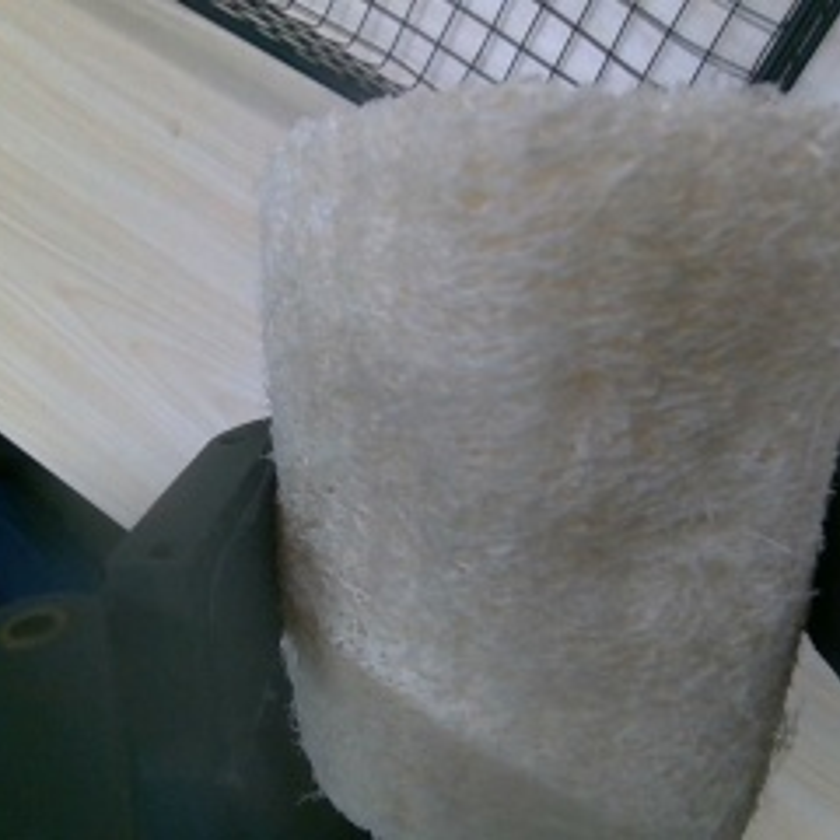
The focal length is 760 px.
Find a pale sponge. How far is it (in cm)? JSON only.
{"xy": [568, 474], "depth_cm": 6.2}
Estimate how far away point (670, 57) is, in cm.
21.5
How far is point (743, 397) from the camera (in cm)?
6.2
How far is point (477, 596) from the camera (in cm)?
6.7
